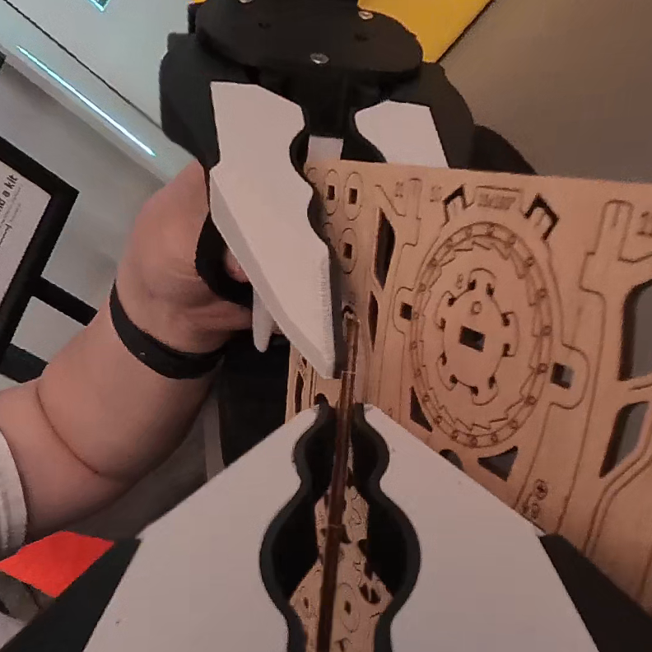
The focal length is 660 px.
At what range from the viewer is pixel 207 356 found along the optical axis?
1.140 feet

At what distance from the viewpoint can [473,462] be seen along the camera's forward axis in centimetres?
11.9

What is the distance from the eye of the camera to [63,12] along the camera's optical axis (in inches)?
101.60

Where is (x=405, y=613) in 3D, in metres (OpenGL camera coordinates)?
(0.010, -0.036, -0.077)

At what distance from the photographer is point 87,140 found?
8.497 feet

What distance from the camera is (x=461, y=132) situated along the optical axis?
0.694 feet

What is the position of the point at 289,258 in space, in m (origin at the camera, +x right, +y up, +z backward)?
(-0.008, 0.013, -0.160)

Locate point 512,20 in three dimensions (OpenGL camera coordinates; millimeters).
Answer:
(93, 144, -364)

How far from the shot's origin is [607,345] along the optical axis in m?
0.094

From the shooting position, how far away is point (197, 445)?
0.739 metres

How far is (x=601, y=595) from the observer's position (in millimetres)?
78

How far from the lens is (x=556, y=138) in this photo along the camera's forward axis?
284mm
